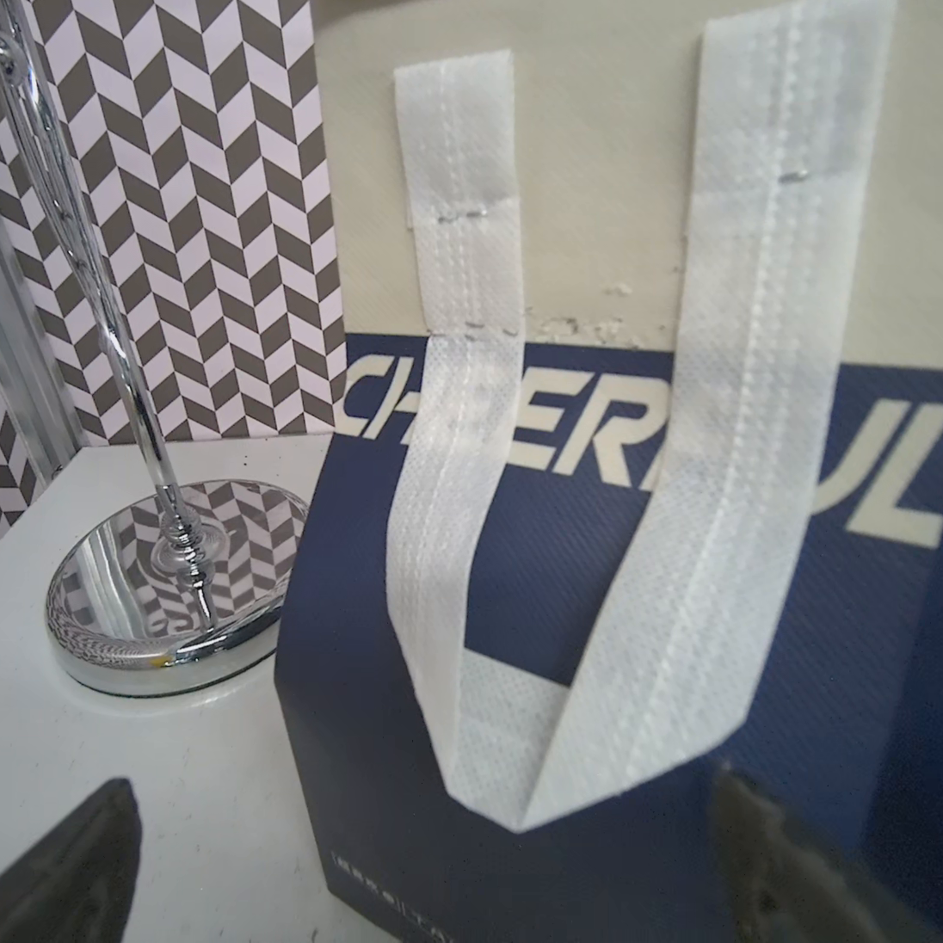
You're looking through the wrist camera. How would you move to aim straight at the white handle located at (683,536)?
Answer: 0.052 m right, then 0.030 m up
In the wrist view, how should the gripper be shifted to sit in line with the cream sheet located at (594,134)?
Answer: 0.037 m right, then 0.091 m up
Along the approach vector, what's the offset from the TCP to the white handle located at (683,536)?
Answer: 0.026 m
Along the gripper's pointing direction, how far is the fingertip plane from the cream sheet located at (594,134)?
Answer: 0.060 m
